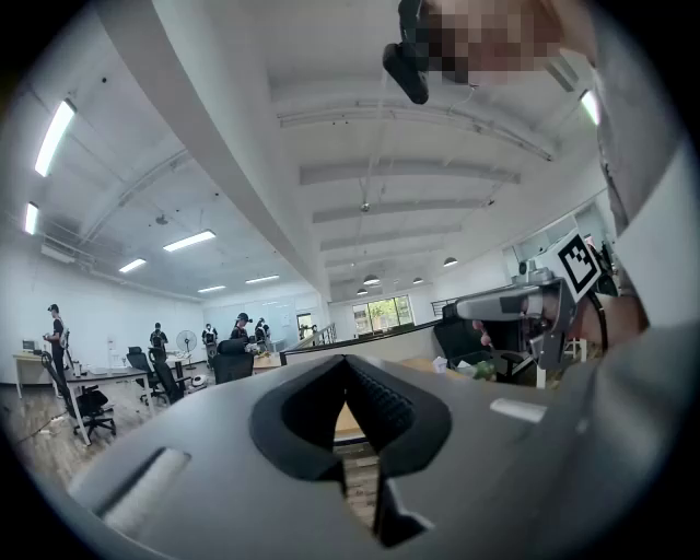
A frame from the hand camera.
camera to point (261, 257) distance pls
I need it in cm. Roughly is fine. Answer: Approximately 532 cm
camera to point (392, 234) distance pls
I need it in cm. Roughly is fine. Answer: Approximately 553 cm
camera to point (416, 232) distance pls
I need it in cm. Roughly is fine. Answer: Approximately 559 cm
camera to point (231, 214) distance pls
I need it in cm. Roughly is fine. Answer: Approximately 302 cm
camera to point (264, 190) distance pls
I need it in cm. Roughly is fine. Answer: Approximately 115 cm
camera to point (252, 254) distance pls
I need it in cm. Roughly is fine. Answer: Approximately 496 cm
Give the depth of point (343, 225) relative to the camera. I need it in cm. Roughly is fine. Answer: Approximately 464 cm
